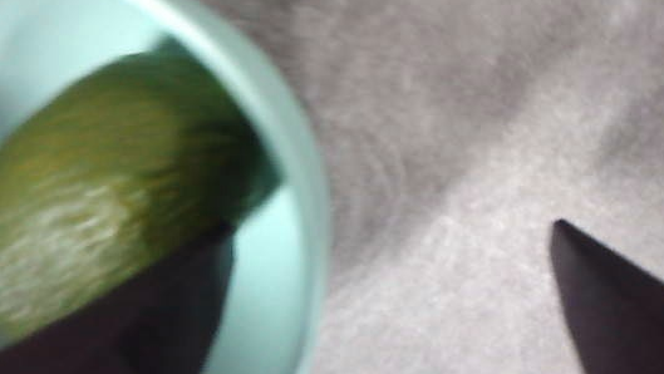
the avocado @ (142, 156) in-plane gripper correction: 46 mm left, 26 mm up.
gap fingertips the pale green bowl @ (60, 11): 89 mm.
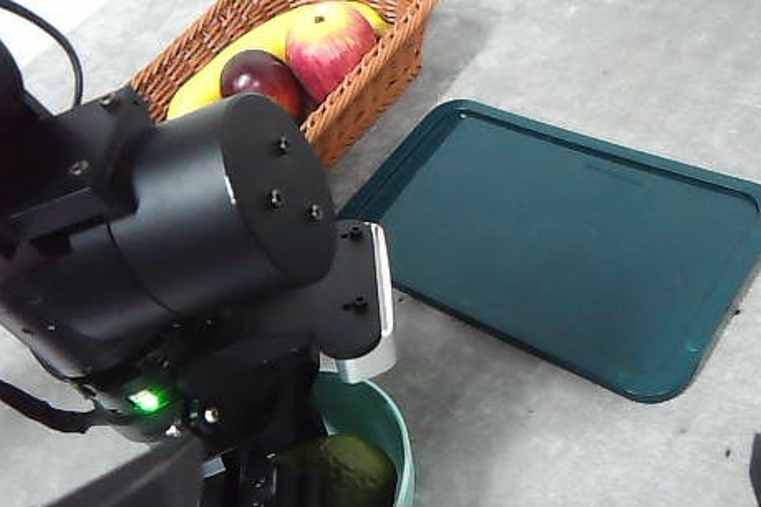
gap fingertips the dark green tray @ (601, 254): 347 mm.
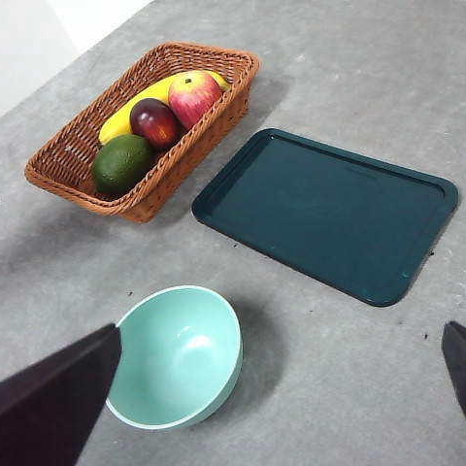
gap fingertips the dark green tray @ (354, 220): 346 mm.
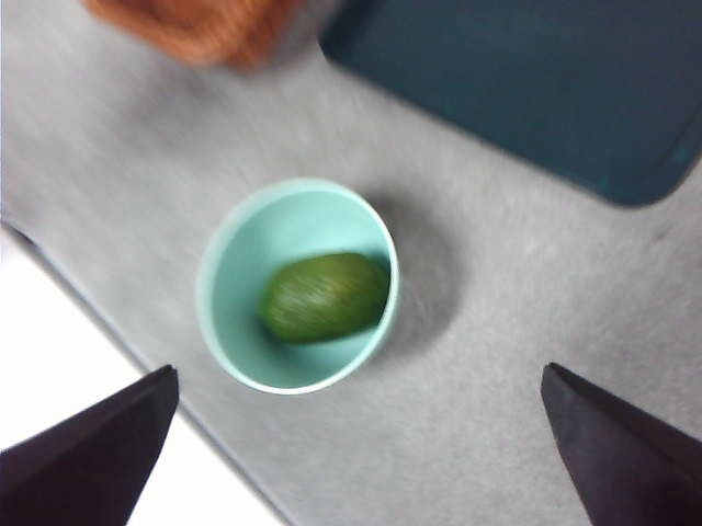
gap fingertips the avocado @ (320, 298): 153 mm.
